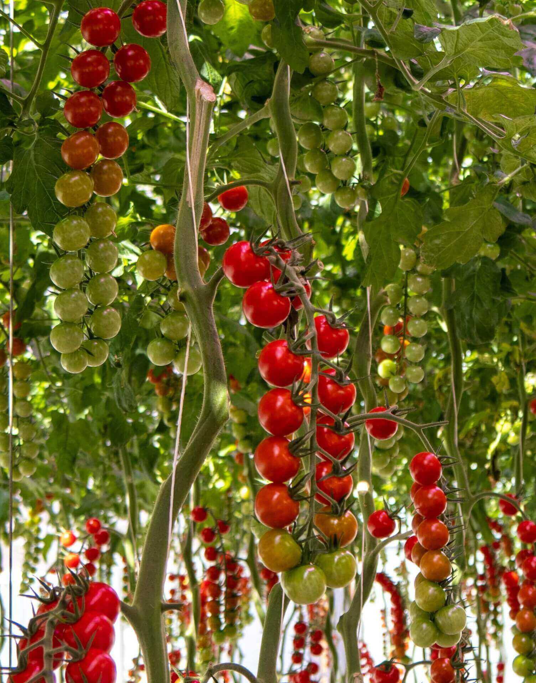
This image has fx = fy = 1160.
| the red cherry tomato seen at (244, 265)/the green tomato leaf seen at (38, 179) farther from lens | The green tomato leaf |
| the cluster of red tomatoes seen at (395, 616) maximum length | 0.19 m |
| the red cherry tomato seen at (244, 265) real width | 0.03 m |
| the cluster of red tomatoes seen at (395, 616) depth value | 2.59 m |
